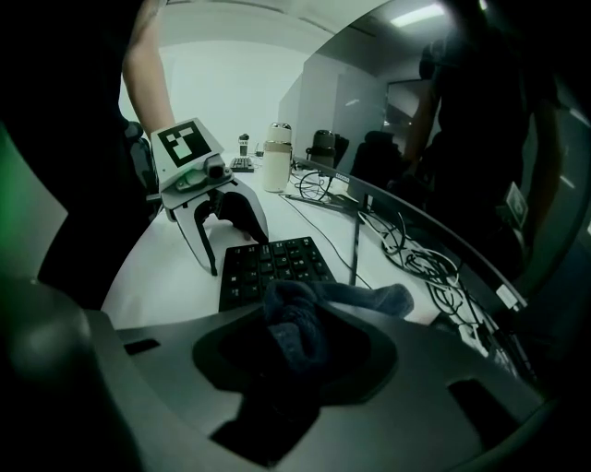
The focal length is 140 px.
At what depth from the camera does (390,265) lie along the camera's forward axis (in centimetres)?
22.1

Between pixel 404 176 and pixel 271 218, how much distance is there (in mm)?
250

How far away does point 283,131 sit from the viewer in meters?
0.341

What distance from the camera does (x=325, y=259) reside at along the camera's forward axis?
8.40 inches

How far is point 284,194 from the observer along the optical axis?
17.17 inches

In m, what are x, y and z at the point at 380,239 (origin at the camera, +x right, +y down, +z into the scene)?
(0.192, 0.013, 0.287)

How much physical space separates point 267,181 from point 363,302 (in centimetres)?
42.1

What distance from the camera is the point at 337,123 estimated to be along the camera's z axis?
235 mm

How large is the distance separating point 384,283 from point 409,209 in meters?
0.116

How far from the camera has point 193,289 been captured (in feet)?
0.454

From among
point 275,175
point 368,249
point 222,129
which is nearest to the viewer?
point 368,249

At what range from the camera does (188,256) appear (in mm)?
177

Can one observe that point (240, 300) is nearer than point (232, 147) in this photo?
Yes

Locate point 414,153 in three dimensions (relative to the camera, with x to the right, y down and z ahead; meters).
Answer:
(0.140, -0.096, 0.122)

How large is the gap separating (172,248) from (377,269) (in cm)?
34.3

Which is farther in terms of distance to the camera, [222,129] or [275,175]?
[222,129]

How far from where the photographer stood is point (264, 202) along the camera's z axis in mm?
369

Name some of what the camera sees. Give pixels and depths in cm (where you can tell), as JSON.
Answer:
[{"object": "pale tumbler", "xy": [278, 159], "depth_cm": 38.3}, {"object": "cloth", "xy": [297, 325]}]
